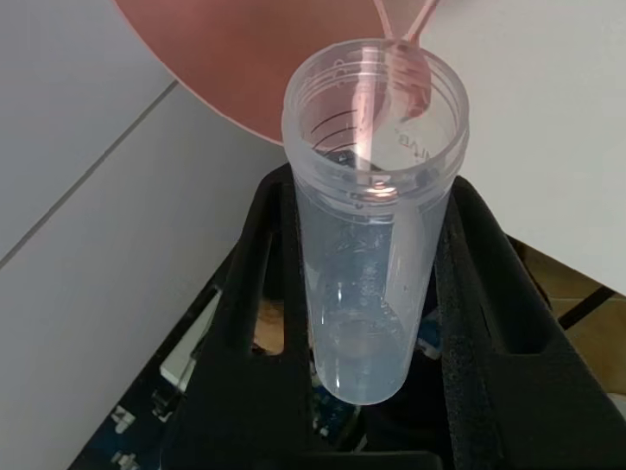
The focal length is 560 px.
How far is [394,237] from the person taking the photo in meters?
0.11

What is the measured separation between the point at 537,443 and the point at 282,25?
0.25 meters

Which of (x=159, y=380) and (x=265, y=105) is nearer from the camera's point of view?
(x=265, y=105)

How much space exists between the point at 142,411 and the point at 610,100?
3358mm

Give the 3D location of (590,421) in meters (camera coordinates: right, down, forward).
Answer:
(0.034, 0.023, 0.069)

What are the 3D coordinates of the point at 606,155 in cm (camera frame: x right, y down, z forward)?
(14.3, -3.9, 26.7)

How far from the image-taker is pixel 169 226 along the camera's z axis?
0.57 metres

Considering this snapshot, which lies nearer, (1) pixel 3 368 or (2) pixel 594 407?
(2) pixel 594 407

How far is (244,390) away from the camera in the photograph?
0.249 ft

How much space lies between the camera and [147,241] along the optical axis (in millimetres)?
537

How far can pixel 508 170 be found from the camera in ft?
1.04

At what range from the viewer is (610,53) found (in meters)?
0.22

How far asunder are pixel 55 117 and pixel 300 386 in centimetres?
33.0

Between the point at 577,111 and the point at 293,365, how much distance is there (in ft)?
0.76

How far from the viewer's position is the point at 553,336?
3.17 inches

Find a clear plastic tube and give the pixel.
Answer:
(374, 225)

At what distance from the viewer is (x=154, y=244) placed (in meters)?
0.56

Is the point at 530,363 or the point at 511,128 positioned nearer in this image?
the point at 530,363
